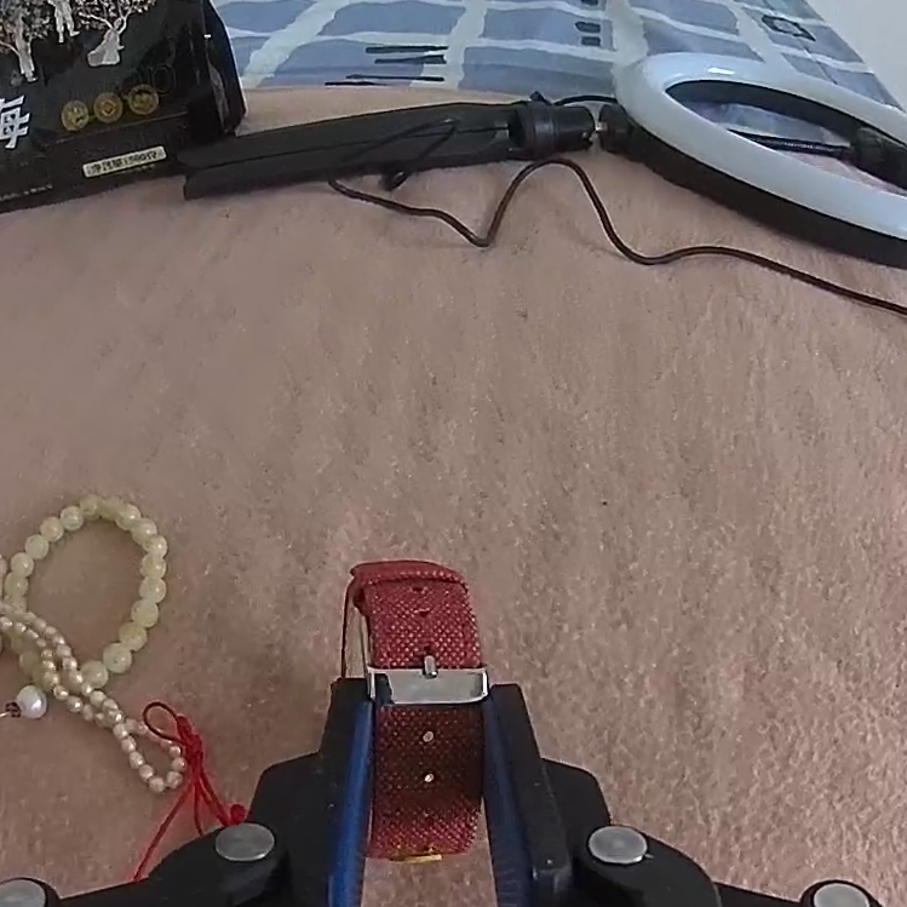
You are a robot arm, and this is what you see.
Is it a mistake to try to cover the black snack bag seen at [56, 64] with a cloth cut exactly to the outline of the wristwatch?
Yes
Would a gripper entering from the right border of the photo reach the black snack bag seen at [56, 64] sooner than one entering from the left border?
No
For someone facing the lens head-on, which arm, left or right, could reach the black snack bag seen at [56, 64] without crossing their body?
Right
